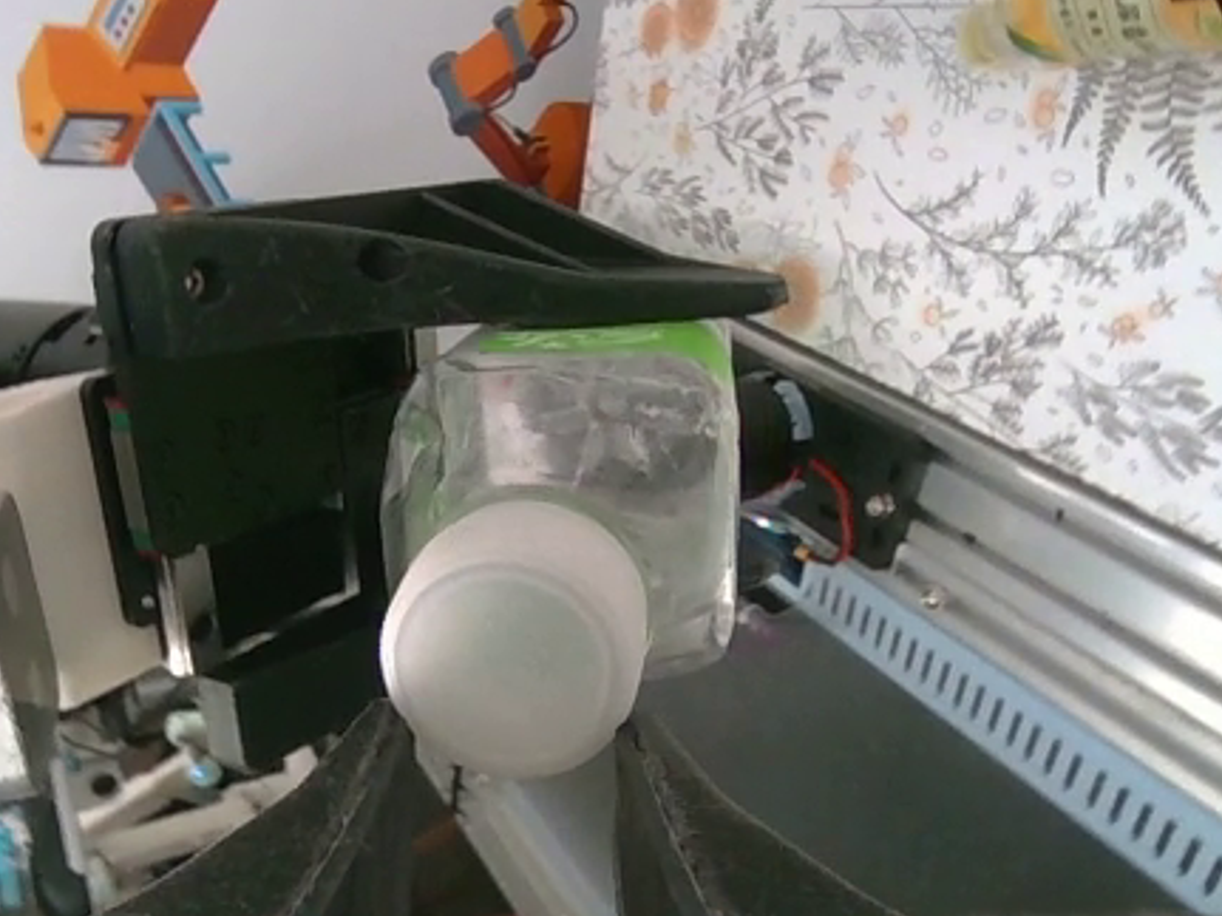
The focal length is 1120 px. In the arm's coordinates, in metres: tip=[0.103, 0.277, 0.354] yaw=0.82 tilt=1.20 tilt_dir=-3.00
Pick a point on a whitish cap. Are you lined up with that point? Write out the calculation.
Whitish cap: at (511, 648)
Going straight down, the gripper lands: right of the picture
Error right in the picture ≈ 0.012 m, after correcting for the viewing angle (in raw pixels, the point is left of the landing spot)
Error up in the picture ≈ 0.015 m
Picture right, in the arm's axes = (cos(yaw), sin(yaw)) = (cos(0.82), sin(0.82)) = (0.682, 0.731)
Picture up, in the arm's axes = (-sin(yaw), cos(yaw)) = (-0.731, 0.682)
Move = error right × picture right + error up × picture up = 0.012 × (0.682, 0.731) + 0.015 × (-0.731, 0.682) = (-0.003, 0.019) m
Goal = tip + move = (0.103, 0.277) + (-0.003, 0.019) = (0.100, 0.296) m
Length of the move = √((-0.003)² + 0.019²) = 0.019 m
Lined up (within 0.02 m)? 0.019 < 0.02, so yes
